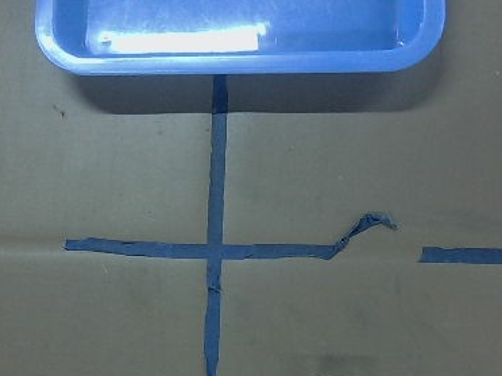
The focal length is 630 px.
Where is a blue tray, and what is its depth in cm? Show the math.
Position in the image: (119, 12)
Edges: (37, 12), (444, 12)
Apparent size = 444 − 37 = 407 px
Real size ≈ 26.2 cm
Depth = focal length × real size / apparent size = 630 × 26.2 / 407 = 40.6 cm
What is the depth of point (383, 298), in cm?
40.5
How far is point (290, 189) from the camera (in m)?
0.418
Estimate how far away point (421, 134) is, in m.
0.415
